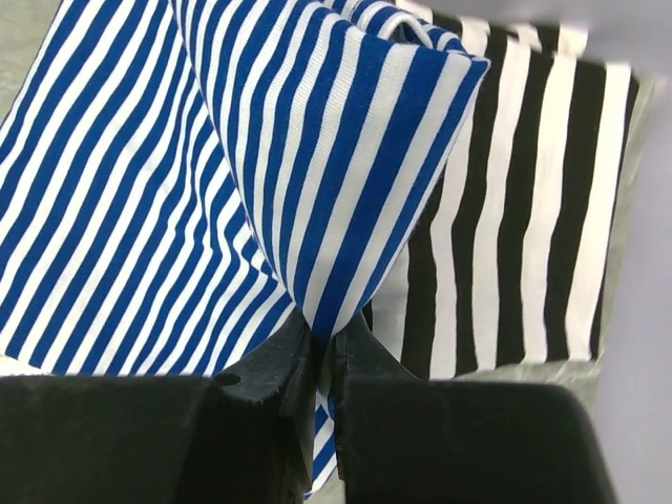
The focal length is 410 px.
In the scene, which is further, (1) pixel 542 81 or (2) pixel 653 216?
(2) pixel 653 216

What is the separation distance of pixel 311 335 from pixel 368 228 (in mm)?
31

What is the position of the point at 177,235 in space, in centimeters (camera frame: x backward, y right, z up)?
(-18.9, -7.6, 0.7)

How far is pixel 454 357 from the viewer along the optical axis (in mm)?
241

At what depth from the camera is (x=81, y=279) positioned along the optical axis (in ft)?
0.62

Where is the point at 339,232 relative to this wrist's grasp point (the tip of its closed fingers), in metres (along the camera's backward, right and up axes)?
(0.041, 0.004, 0.023)

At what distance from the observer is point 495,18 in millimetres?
219

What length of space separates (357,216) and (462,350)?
0.551 feet

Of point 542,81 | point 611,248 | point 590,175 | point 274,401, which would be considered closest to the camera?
point 274,401

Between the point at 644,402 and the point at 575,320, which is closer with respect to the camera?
the point at 575,320

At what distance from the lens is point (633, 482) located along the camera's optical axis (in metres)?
0.31

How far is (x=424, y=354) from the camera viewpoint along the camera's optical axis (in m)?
0.23

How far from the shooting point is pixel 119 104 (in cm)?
17.9

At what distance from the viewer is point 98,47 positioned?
0.573 ft

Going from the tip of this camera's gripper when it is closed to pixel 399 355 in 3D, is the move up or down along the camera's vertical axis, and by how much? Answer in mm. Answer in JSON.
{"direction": "down", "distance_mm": 38}

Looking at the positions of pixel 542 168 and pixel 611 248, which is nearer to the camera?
pixel 542 168

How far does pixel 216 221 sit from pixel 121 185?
0.05 m

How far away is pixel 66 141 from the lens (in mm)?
178

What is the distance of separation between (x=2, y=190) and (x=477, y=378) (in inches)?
10.38

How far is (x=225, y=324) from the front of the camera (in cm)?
18.7

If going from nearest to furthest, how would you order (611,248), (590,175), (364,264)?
(364,264)
(590,175)
(611,248)

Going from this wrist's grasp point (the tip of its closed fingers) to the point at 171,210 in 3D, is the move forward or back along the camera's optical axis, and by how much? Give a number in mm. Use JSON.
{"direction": "forward", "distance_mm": 38}

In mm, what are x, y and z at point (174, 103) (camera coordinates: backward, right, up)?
(-179, -74, 64)

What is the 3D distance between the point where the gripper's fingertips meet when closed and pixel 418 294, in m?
0.08

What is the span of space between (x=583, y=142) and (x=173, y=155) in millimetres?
233

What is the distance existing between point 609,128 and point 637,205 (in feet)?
0.35

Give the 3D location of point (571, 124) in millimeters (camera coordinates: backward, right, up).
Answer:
(-246, 137, 76)
